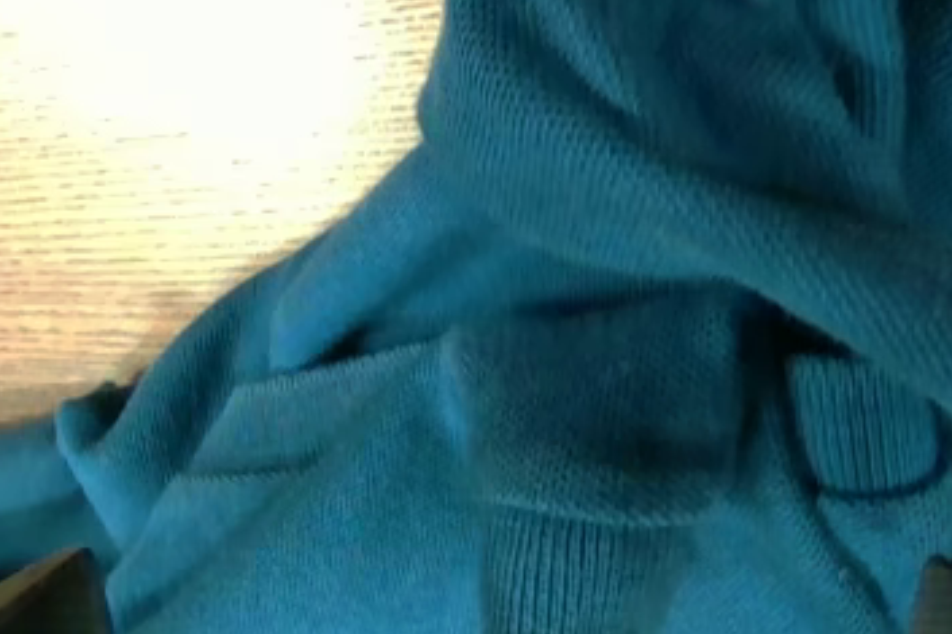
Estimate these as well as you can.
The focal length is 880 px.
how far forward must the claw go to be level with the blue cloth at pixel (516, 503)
31 mm.
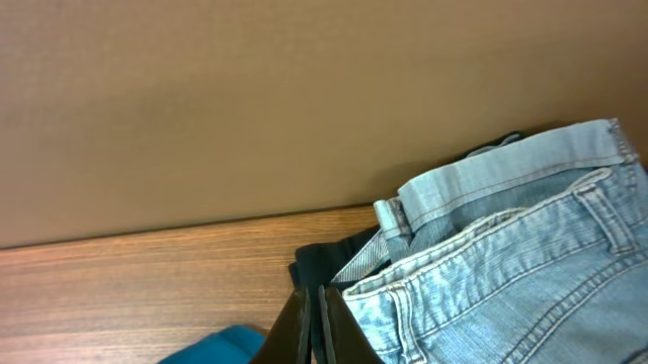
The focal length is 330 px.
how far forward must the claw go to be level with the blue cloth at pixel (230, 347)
124 mm.
